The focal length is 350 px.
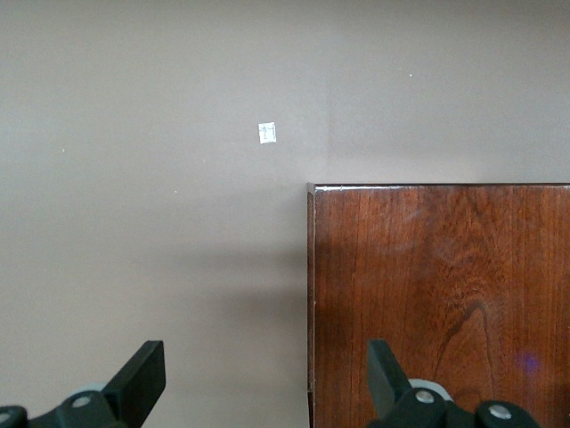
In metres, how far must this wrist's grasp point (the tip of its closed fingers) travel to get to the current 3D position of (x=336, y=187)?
0.189

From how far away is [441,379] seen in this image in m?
0.338

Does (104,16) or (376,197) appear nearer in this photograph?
(376,197)

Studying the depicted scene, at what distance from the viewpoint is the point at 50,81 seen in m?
0.521

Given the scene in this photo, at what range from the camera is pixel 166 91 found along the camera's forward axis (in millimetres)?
520

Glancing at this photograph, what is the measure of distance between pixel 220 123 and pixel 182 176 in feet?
0.328

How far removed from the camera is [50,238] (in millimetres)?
546

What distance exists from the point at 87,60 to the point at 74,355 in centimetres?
47.0

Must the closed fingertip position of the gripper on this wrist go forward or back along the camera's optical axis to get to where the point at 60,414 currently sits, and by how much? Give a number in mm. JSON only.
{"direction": "back", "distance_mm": 65}

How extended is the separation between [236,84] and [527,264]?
43.6cm

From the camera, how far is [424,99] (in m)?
0.515

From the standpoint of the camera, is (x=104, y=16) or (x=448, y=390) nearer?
(x=448, y=390)

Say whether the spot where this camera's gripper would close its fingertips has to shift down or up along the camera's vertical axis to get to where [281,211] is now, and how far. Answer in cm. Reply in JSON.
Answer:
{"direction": "up", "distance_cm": 7.2}

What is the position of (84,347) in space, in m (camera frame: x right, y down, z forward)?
(-0.335, 0.213, 0.562)

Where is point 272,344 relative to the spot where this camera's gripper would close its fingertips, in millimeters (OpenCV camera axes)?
(-14, 142, 392)

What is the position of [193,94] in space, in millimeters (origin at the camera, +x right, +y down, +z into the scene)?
(-142, -187, 519)

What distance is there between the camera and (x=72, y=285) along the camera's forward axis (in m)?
0.553

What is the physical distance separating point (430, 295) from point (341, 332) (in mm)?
92

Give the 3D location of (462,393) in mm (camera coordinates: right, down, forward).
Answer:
(174, 174, 340)

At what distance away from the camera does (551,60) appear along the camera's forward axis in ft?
1.661

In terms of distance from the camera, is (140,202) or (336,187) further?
(140,202)

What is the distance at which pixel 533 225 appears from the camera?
1.053 feet

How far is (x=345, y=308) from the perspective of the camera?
33.2cm

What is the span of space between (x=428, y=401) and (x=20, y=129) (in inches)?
25.77

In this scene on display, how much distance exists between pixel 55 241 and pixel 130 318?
171 mm
